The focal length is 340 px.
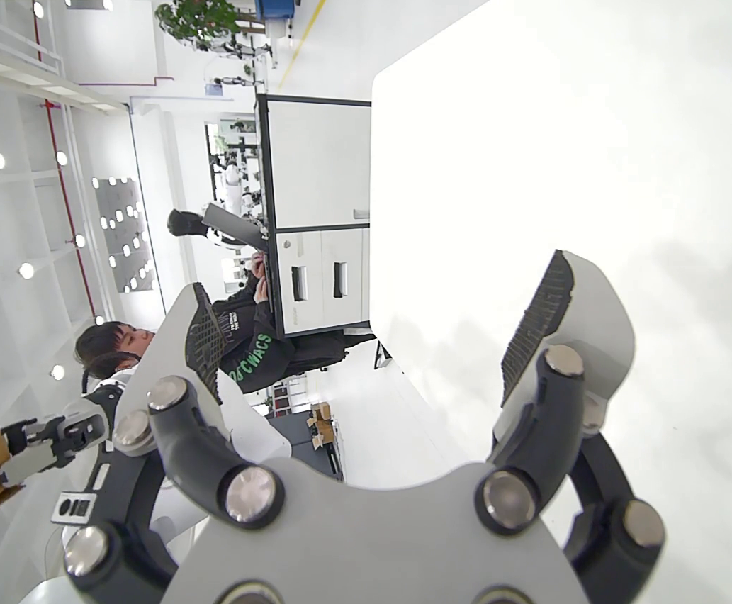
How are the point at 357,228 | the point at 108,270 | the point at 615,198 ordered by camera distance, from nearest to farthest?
the point at 615,198 < the point at 357,228 < the point at 108,270

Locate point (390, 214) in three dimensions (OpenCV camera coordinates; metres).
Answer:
(0.042, -0.176, 0.670)

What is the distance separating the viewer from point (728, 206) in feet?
0.580

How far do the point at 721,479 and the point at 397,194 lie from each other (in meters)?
0.566

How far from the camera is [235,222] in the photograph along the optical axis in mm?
1091

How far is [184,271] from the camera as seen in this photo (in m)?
5.997

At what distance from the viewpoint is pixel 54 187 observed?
512.1 cm

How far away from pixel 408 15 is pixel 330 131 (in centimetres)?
148.6

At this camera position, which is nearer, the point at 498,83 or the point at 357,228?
the point at 498,83

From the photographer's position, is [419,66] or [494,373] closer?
[494,373]

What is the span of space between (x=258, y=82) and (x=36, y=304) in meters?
4.785

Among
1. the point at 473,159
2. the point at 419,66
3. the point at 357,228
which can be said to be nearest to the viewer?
the point at 473,159

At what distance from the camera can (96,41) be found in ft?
15.305

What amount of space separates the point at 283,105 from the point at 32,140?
6.474 metres

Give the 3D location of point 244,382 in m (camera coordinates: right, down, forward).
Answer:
(-0.433, 0.276, 1.234)

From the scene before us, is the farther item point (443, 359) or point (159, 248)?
point (159, 248)

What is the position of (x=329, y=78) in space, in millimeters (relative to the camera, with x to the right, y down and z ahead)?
(-397, -2213, 3134)

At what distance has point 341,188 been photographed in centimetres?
97.1

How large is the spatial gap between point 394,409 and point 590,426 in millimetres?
2948

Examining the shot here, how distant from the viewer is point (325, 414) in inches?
179.73

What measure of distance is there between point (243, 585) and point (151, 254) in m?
6.965

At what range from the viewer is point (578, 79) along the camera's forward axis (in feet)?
0.824

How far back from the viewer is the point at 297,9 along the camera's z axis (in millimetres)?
3930
